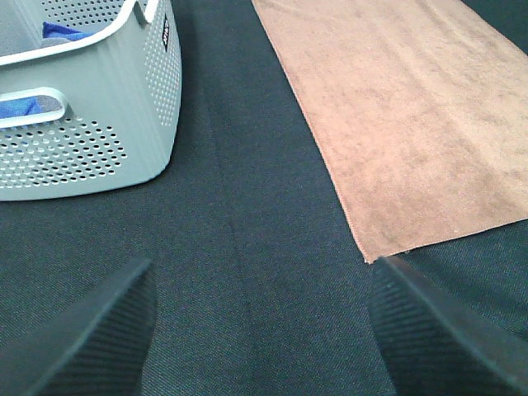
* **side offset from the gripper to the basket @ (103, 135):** left 0.15 m
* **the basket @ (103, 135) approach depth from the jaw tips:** 0.29 m
